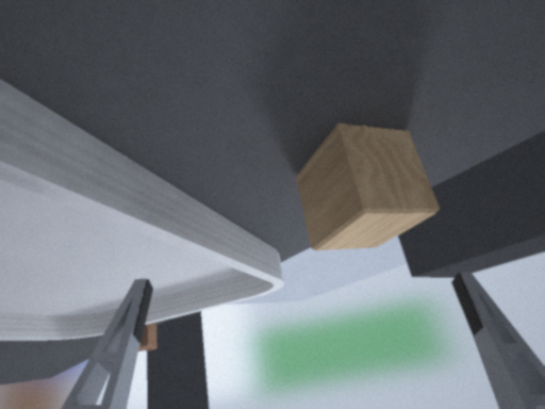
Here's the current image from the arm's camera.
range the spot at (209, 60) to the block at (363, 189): 5.6 centimeters
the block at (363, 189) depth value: 10.5 centimeters
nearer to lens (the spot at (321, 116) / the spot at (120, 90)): the spot at (120, 90)
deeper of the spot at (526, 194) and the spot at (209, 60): the spot at (526, 194)
